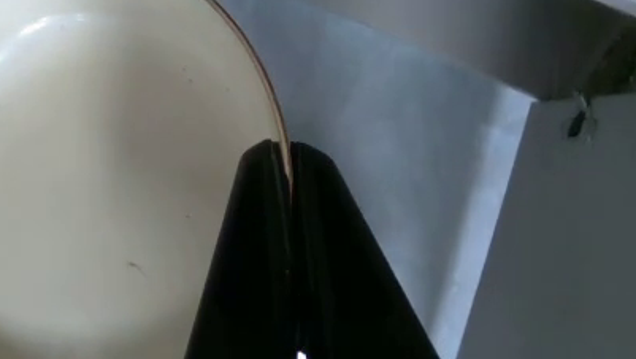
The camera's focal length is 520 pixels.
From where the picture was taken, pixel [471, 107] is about 28.5 in away.
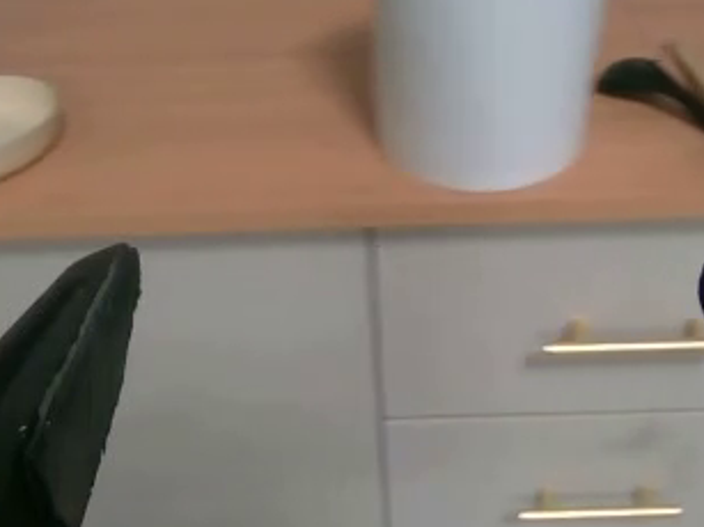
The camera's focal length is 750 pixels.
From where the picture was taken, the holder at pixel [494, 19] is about 14.3 in away.
